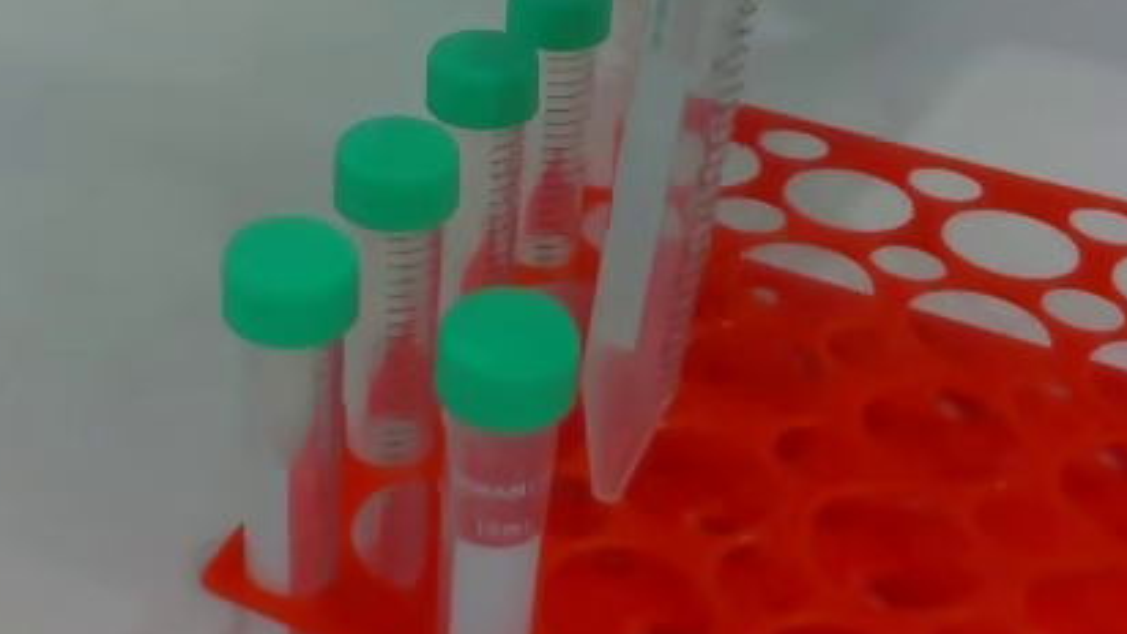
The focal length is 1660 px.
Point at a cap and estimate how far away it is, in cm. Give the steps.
Position in the image: (507, 345)
Edge pixels: (508, 291), (508, 433)
Size in pixels = 433 - 291 = 142 px
Physical size: about 2.1 cm
Depth = focal length * physical size / size in pixels = 1660 * 2.1 / 142 = 24.5 cm
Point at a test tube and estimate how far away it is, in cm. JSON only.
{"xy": [288, 263], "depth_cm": 24.5}
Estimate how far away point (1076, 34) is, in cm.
55.8
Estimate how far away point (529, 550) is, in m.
0.249
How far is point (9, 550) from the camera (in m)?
0.351
